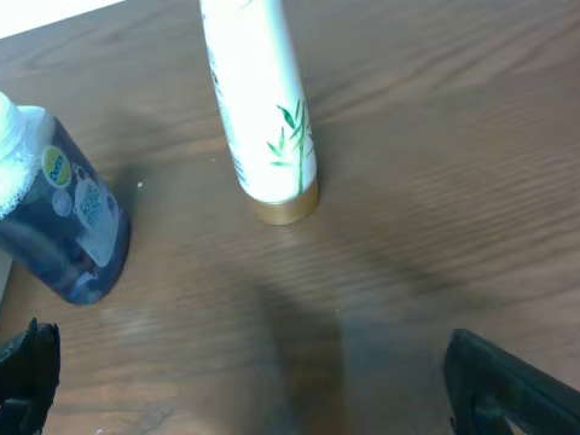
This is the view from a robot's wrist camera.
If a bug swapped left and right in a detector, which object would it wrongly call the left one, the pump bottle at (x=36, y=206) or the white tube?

the white tube

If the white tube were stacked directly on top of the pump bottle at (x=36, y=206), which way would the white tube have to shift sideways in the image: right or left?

left

